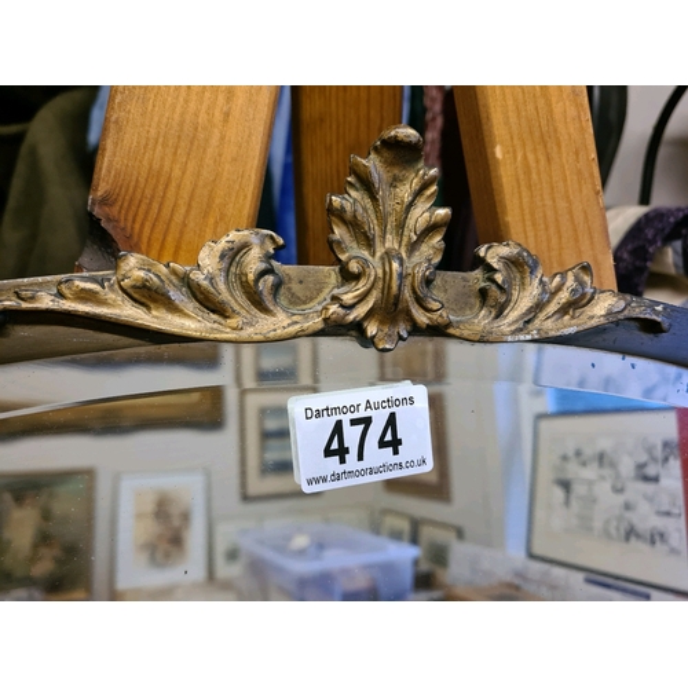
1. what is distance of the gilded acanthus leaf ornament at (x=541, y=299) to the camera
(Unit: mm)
Depth: 395 millimetres.
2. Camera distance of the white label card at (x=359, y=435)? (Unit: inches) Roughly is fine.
Around 15 inches.
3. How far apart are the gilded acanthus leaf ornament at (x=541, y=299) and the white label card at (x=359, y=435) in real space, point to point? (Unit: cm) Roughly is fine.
That's roughly 9 centimetres.
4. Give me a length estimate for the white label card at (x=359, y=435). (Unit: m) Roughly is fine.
0.05 metres end to end.
